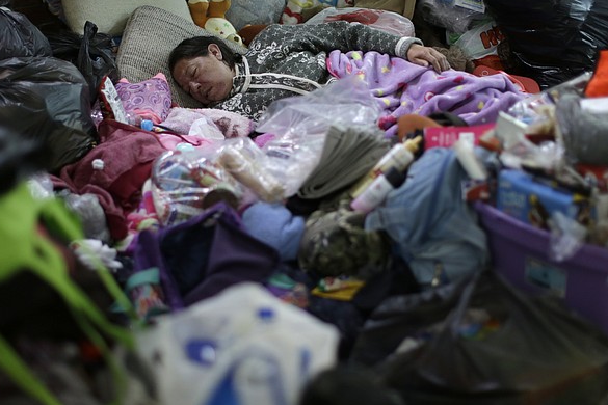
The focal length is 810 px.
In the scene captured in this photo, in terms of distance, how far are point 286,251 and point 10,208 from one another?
989 mm

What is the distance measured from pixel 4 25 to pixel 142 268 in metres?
1.31

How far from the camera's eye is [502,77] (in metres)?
2.96

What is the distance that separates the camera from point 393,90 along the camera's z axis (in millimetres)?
3050

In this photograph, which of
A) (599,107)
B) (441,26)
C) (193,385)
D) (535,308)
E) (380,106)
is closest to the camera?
(193,385)

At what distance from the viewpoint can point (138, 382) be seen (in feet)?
4.65

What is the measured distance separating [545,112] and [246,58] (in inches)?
60.0

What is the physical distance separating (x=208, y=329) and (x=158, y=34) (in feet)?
7.38

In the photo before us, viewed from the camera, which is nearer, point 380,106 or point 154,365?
point 154,365

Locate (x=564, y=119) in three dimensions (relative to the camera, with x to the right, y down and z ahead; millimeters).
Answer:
(637, -202, 1993)

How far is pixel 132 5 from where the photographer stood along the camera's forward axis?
11.7ft

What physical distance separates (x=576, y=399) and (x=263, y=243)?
33.8 inches

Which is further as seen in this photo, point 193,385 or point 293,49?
point 293,49

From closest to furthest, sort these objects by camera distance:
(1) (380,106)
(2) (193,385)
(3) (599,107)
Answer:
(2) (193,385) < (3) (599,107) < (1) (380,106)

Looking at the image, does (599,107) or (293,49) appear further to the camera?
(293,49)

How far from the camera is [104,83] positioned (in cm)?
301

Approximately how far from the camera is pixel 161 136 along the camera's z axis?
2805 millimetres

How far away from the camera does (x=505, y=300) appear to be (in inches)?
70.7

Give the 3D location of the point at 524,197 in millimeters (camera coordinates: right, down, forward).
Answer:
(518, -11, 1911)

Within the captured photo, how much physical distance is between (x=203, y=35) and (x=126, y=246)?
4.53 feet

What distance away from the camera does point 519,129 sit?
2.06 m

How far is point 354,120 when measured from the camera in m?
2.70

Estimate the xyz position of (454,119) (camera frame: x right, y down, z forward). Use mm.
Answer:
(466, -256, 2517)
